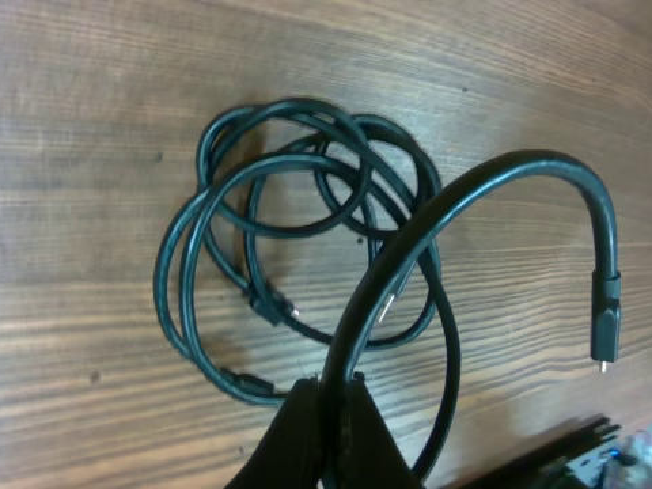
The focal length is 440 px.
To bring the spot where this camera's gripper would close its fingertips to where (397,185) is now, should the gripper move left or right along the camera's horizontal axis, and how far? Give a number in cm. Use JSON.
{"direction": "right", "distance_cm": 3.5}

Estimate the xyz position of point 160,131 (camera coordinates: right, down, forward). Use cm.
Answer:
(-6.9, -4.7, 18.4)

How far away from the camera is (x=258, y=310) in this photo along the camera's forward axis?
0.747ft

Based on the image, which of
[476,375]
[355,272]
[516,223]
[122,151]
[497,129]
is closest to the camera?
[122,151]

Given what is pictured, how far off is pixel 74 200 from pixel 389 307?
186 millimetres

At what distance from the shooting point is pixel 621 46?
1.061 ft

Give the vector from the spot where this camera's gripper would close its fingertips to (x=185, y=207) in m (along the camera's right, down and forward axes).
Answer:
(-0.062, -0.050, 0.098)

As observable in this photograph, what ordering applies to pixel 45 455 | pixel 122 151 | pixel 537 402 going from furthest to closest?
pixel 537 402, pixel 45 455, pixel 122 151

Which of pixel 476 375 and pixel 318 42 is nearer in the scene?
pixel 318 42

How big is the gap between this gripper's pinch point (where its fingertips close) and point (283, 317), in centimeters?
14.1

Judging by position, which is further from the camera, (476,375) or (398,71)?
(476,375)

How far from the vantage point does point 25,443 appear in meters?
0.19

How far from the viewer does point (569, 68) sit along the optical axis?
30.2 cm

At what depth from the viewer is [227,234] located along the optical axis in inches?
8.37

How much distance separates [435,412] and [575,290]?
17.6cm

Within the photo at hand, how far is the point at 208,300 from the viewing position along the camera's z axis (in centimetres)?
21.8

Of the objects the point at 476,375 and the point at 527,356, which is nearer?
the point at 476,375

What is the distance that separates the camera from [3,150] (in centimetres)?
16.0

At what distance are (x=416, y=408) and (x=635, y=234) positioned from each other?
28.5 centimetres

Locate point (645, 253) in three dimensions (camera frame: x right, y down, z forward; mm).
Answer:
(331, 9, 446)

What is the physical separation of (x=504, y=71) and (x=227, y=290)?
213 mm

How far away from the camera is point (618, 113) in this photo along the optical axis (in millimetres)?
347

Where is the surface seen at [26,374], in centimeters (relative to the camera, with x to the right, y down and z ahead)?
(-12.7, 5.5, 18.6)

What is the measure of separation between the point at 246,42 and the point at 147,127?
56 mm

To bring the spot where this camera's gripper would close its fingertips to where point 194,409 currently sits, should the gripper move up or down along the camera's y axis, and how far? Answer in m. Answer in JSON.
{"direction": "down", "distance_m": 0.053}

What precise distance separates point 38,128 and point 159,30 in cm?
5.9

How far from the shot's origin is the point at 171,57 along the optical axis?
17.8 centimetres
